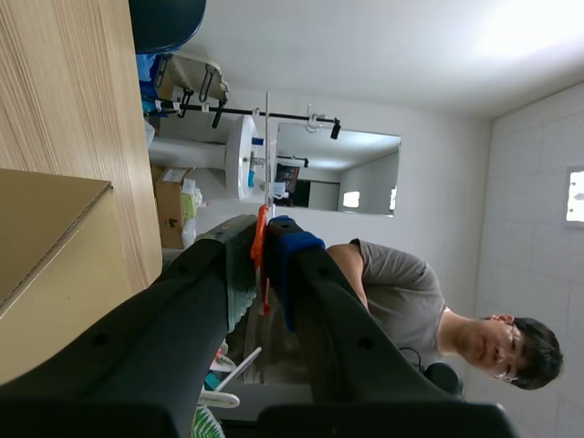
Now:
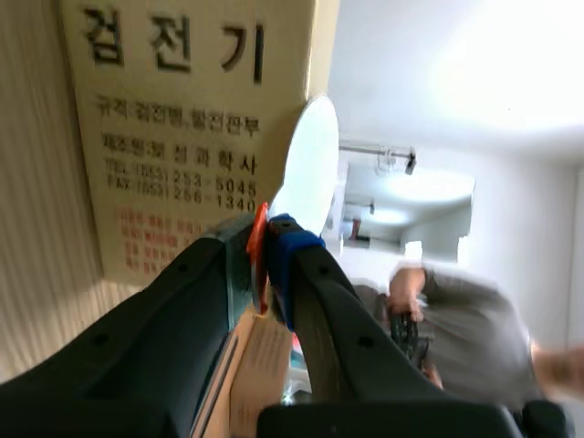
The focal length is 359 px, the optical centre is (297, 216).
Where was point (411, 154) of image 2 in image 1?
[336, 119]
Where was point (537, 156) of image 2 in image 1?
[458, 109]
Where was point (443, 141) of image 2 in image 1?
[370, 97]
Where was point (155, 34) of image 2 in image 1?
out of view
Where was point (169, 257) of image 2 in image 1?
out of view
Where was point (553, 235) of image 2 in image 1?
[470, 185]
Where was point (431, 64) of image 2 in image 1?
[352, 24]
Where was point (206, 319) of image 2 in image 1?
on the gripper
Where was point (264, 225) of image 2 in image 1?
on the gripper
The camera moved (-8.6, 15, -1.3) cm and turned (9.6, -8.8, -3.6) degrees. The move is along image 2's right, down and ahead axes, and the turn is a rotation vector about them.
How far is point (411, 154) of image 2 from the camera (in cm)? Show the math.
Same point in image 1: (336, 119)
Lens distortion: small
Without the rotation = (336, 119) rotated by (-9.6, 8.8, 3.6) degrees = (395, 184)
Disparity in y = 184 - 154 = 30 px
Pixels from centre = 184 - 216 = -32 px
Depth = (focal length * move down - pixels from centre * move ahead) / disparity = (359 * 15 - (-32) * (-1.3)) / 30 = (5385 - 41.6) / 30 = 5343.4 / 30 = 178.1 cm
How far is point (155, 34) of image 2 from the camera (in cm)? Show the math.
Same point in image 1: out of view, so can't triangulate
Estimated depth: about 13.5 cm
